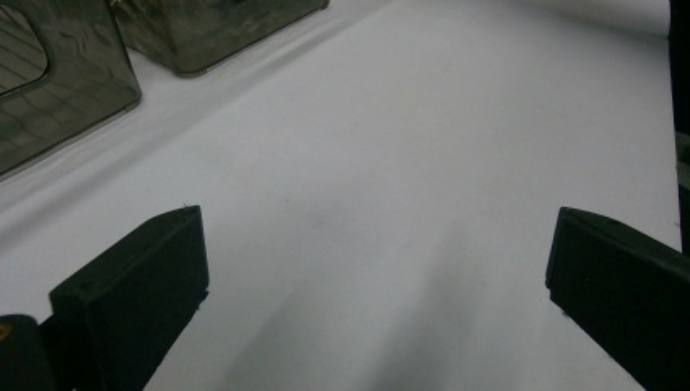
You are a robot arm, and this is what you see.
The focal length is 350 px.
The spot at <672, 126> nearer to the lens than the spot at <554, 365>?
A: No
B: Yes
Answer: A
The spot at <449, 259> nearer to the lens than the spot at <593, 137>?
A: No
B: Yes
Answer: B
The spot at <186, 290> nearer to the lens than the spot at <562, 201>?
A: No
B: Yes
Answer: B
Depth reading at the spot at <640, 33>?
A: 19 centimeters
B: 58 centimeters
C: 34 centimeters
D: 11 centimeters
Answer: C
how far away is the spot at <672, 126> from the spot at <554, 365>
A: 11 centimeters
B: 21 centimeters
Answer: B
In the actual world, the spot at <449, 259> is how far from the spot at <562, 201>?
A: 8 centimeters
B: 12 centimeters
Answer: A
